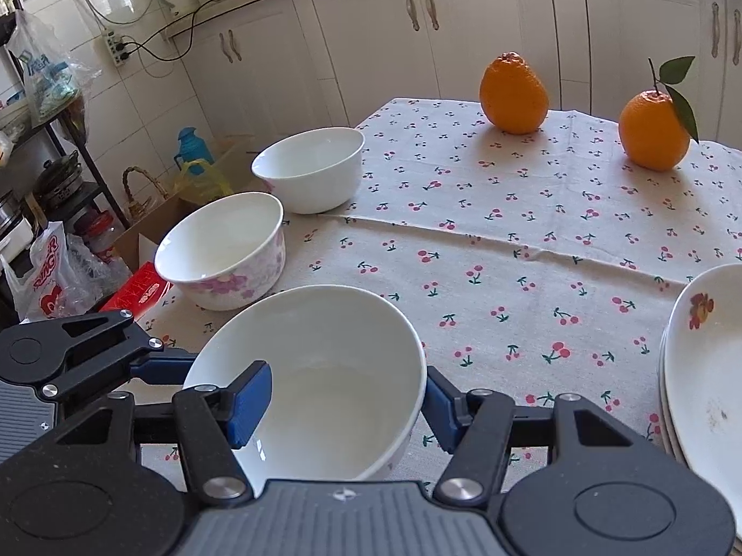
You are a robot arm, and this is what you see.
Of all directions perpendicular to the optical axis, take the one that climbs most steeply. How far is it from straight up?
42 deg

